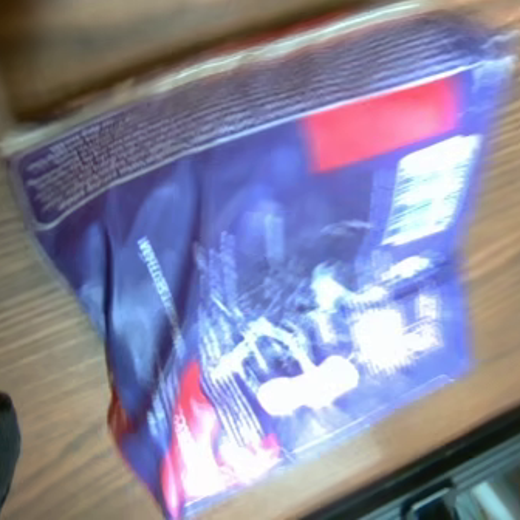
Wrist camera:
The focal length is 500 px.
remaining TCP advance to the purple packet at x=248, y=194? 41 millimeters
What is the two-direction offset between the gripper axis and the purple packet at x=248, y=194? left by 5 millimeters, up by 30 millimeters
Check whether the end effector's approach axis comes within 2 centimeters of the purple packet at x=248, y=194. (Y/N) N
